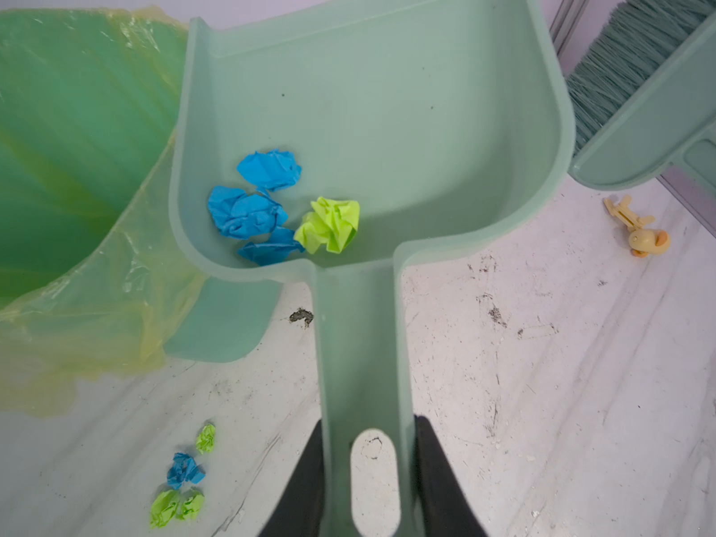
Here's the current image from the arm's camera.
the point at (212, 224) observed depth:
5.2 inches
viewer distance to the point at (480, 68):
5.3 inches
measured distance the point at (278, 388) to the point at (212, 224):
11.3 inches
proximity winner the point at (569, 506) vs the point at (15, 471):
the point at (569, 506)
